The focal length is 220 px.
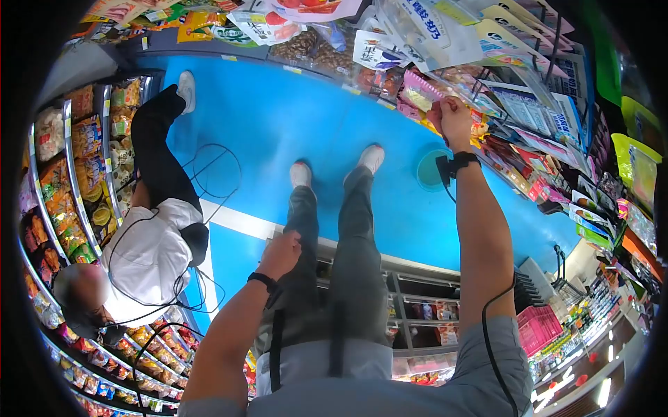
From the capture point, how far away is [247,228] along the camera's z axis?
4.358ft

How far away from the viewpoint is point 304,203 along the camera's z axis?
1.057 meters

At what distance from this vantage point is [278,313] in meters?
0.525

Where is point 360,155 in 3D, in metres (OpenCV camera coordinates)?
(0.079, -0.292, 1.090)

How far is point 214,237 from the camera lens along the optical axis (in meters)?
1.393

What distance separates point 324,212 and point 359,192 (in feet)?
1.254

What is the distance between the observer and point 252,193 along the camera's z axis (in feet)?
3.965

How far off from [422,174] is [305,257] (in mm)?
770

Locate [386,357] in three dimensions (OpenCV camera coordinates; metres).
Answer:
(0.107, 0.379, 0.455)

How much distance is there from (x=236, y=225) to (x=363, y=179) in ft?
3.141

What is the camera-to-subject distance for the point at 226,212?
4.890ft

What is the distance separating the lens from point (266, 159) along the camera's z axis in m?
1.144

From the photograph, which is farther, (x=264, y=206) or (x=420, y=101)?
(x=264, y=206)

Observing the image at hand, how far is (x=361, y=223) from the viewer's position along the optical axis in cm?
82.8

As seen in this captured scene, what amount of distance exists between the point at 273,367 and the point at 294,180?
910mm

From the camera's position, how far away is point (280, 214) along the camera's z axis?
4.066ft

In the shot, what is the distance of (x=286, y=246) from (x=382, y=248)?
1217 millimetres

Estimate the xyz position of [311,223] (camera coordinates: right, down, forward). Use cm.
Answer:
(-16.0, 5.6, 101.4)

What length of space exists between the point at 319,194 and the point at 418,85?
85.4 cm
